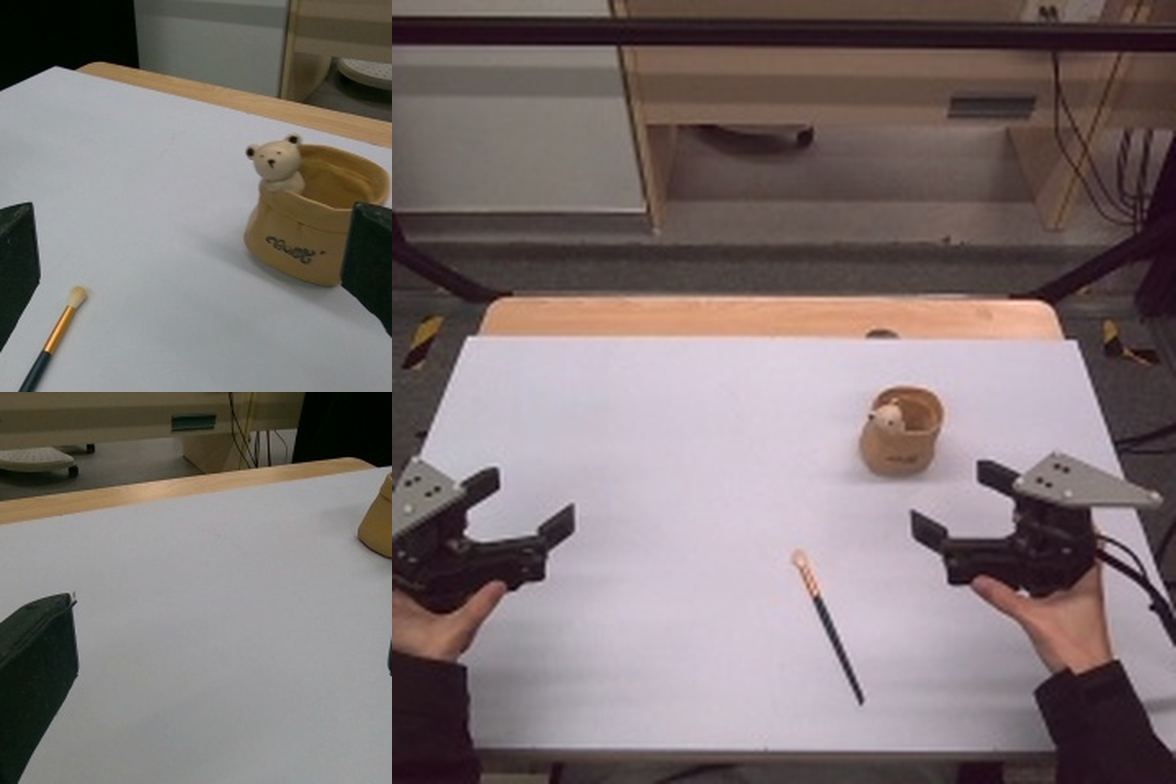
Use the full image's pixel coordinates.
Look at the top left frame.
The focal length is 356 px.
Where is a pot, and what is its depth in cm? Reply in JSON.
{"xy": [309, 218], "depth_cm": 21.9}
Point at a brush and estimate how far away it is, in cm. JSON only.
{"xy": [51, 339], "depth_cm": 23.6}
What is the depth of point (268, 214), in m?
0.24
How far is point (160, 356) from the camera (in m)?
0.22
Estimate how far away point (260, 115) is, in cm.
48.4
